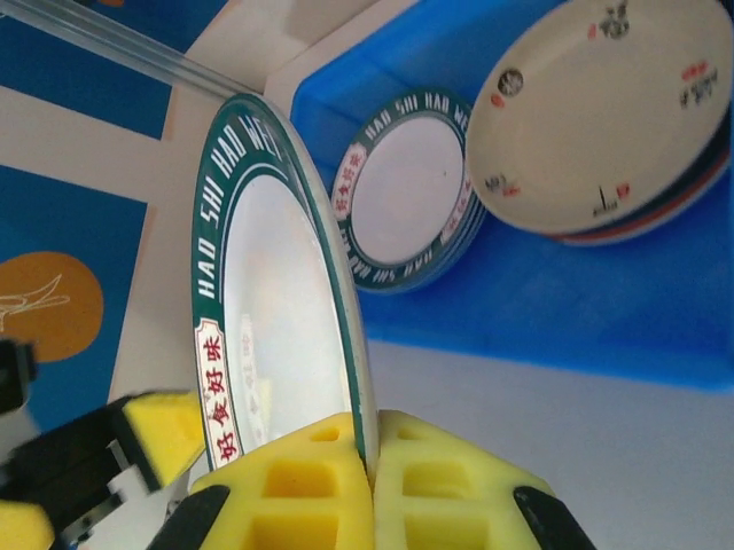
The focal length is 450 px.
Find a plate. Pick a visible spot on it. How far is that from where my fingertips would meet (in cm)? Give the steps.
Where the fingertips would meet: at (371, 436), depth ≈ 9.4 cm
Plate: at (600, 105), depth ≈ 27.0 cm
Ahead = object depth − fingertip depth = 27.0 − 9.4 = 17.6 cm
Right of the fingertips ≈ 14.1 cm
Down from the fingertips ≈ -13.6 cm
Distance = √(ahead² + right² + down²) = √(17.6² + 14.1² + (-13.6)²) = 26.3 cm
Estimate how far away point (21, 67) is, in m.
0.631
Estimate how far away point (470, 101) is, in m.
0.382
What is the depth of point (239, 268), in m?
0.194
